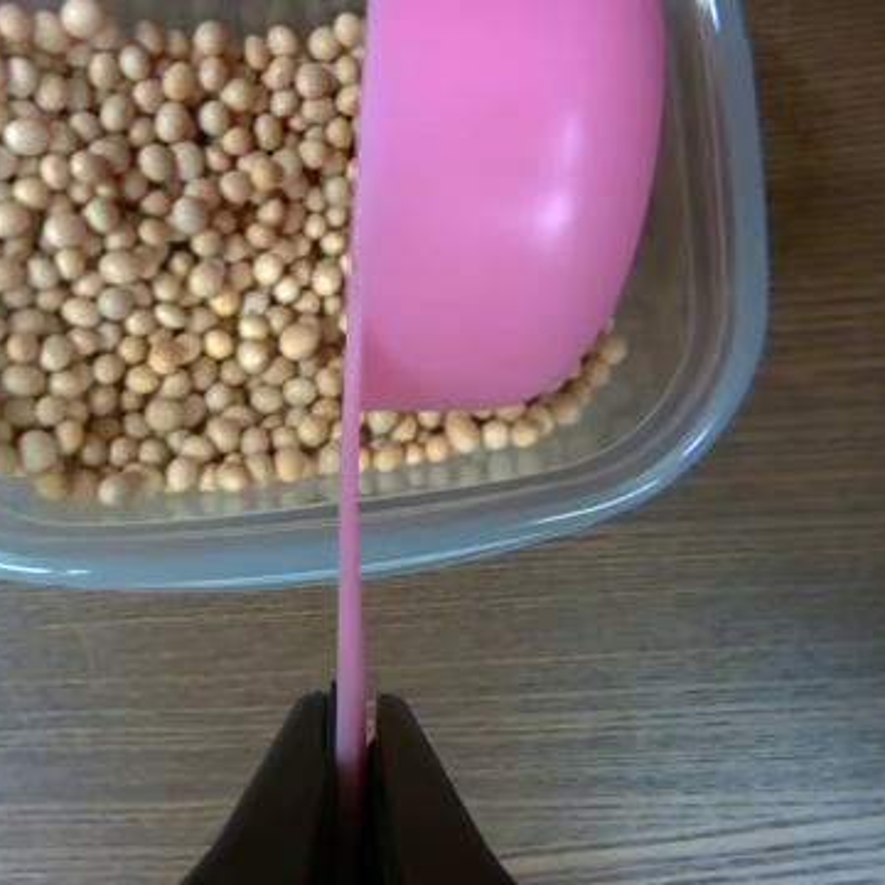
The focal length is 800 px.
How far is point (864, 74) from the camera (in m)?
0.204
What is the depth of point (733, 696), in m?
0.213
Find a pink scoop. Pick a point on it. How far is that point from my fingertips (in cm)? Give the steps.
Where the fingertips would meet: pixel (351, 734), depth: about 9.5 cm
Pink scoop: pixel (512, 84), depth: about 9.9 cm
Ahead = object depth - fingertip depth = 9.9 - 9.5 = 0.4 cm
Right of the fingertips: about 2.0 cm
Down from the fingertips: about -7.9 cm
Total distance = sqrt(ahead^2 + right^2 + down^2) = sqrt(0.4^2 + 2.0^2 + (-7.9)^2) = 8.2 cm
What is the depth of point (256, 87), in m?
0.164
